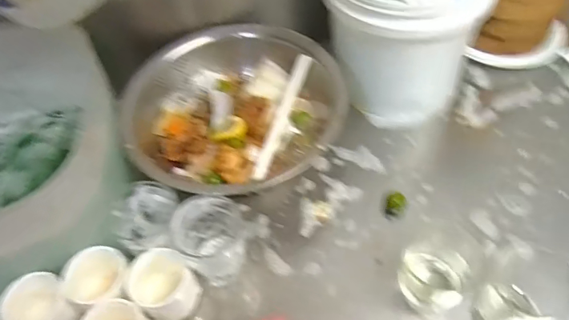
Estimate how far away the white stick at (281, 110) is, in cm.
62.1
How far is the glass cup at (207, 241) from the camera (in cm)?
54.1
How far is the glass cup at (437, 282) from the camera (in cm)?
51.9
